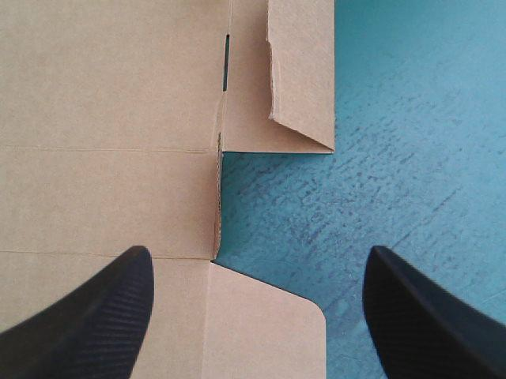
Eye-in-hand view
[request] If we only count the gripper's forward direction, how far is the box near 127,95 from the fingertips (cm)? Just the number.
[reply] 27.8
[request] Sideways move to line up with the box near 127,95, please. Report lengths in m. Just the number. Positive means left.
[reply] +0.123
